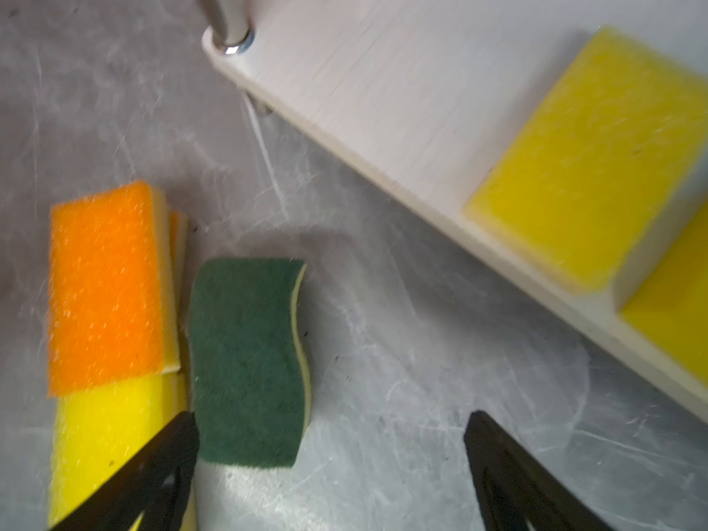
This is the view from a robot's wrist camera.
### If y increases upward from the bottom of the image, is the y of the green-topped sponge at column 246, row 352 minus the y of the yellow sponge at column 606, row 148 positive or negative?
Negative

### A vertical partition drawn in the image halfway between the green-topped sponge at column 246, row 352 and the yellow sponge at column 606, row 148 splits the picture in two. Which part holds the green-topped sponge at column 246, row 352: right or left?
Left

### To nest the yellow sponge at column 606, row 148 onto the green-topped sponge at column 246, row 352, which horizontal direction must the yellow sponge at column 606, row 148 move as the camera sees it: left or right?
Left

